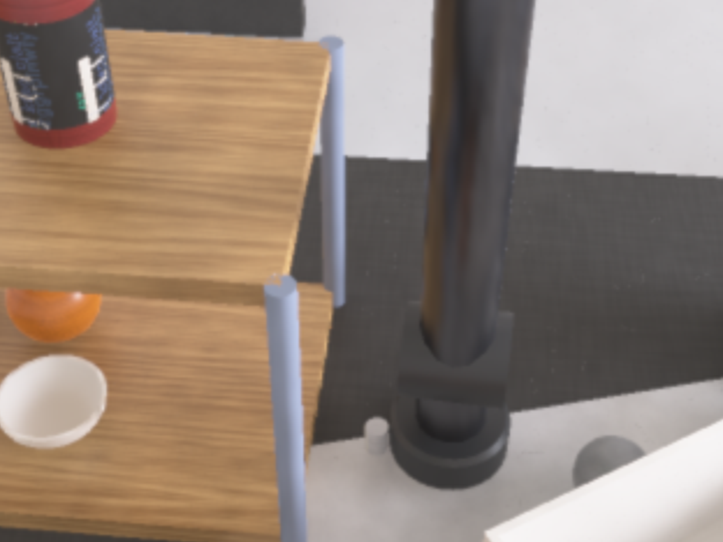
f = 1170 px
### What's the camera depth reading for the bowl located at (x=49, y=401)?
0.890 m

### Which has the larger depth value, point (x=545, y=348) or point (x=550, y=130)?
point (x=550, y=130)

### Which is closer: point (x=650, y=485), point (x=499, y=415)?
point (x=650, y=485)

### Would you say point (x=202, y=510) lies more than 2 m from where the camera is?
no

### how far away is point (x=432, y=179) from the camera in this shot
0.668 m

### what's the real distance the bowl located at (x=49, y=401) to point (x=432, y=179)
0.383 m

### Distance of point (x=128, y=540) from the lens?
0.829 m

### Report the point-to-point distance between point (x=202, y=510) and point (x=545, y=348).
0.311 m

